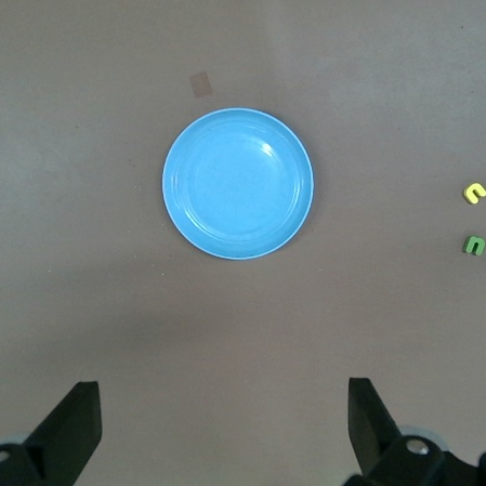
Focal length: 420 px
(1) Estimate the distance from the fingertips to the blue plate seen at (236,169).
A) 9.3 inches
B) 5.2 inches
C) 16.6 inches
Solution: C
